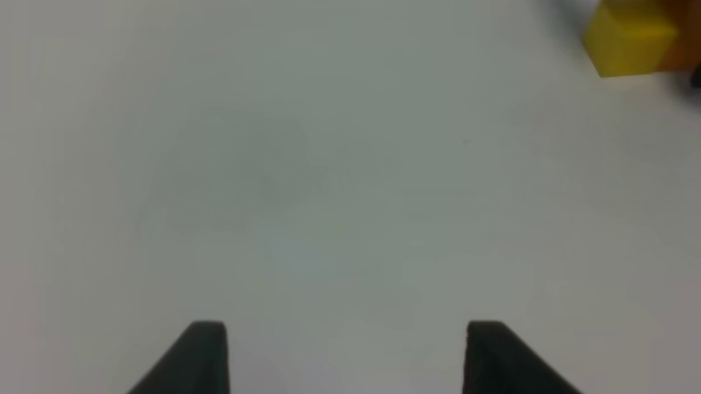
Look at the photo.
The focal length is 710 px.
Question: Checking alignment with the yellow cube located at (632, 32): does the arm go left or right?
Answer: right

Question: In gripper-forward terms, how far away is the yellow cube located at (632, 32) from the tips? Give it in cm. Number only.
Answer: 37.0

